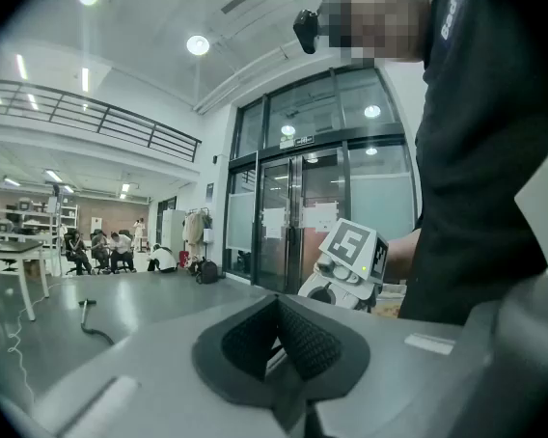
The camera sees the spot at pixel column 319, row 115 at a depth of 234.7 centimeters.
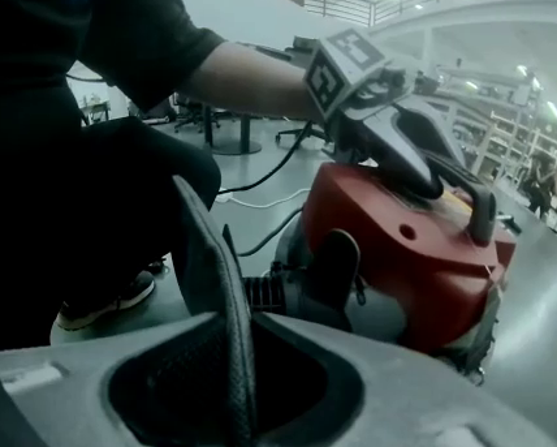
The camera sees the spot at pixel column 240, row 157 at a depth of 148.3 centimeters.
